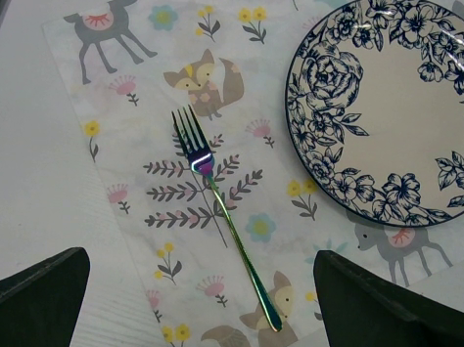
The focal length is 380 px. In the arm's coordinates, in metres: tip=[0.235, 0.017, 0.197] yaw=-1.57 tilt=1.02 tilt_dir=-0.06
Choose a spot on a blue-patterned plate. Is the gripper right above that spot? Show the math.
Blue-patterned plate: pixel (400, 105)
Where the gripper would land: (189, 261)
Error right in the image: about 0.195 m
Error up in the image: about 0.146 m
Image right, in the arm's axes = (cos(yaw), sin(yaw)) = (cos(-1.57), sin(-1.57)) = (0.001, -1.000)
Image up, in the arm's axes = (-sin(yaw), cos(yaw)) = (1.000, 0.001)
Move = error right * image right + error up * image up = 0.195 * (0.001, -1.000) + 0.146 * (1.000, 0.001) = (0.146, -0.195) m
Goal = tip + move = (0.235, 0.017) + (0.146, -0.195) = (0.381, -0.178) m
Length of the move = sqrt(0.146^2 + (-0.195)^2) = 0.244 m
Lined up (within 0.02 m)? 0.244 >= 0.02, so no
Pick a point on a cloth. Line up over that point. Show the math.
Cloth: pixel (222, 33)
Where the gripper would land: (189, 261)
Error right in the image: about 0.028 m
Error up in the image: about 0.211 m
Image right, in the arm's axes = (cos(yaw), sin(yaw)) = (cos(-1.57), sin(-1.57)) = (0.001, -1.000)
Image up, in the arm's axes = (-sin(yaw), cos(yaw)) = (1.000, 0.001)
Move = error right * image right + error up * image up = 0.028 * (0.001, -1.000) + 0.211 * (1.000, 0.001) = (0.211, -0.028) m
Goal = tip + move = (0.235, 0.017) + (0.211, -0.028) = (0.446, -0.011) m
Length of the move = sqrt(0.211^2 + (-0.028)^2) = 0.213 m
Lined up before moving (within 0.02 m)? 0.213 >= 0.02, so no
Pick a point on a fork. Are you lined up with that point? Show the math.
Fork: pixel (196, 149)
Where the gripper would land: (189, 261)
Error right in the image: about 0.005 m
Error up in the image: about 0.099 m
Image right, in the arm's axes = (cos(yaw), sin(yaw)) = (cos(-1.57), sin(-1.57)) = (0.001, -1.000)
Image up, in the arm's axes = (-sin(yaw), cos(yaw)) = (1.000, 0.001)
Move = error right * image right + error up * image up = 0.005 * (0.001, -1.000) + 0.099 * (1.000, 0.001) = (0.099, -0.005) m
Goal = tip + move = (0.235, 0.017) + (0.099, -0.005) = (0.334, 0.012) m
Length of the move = sqrt(0.099^2 + (-0.005)^2) = 0.099 m
Lined up (within 0.02 m)? 0.099 >= 0.02, so no
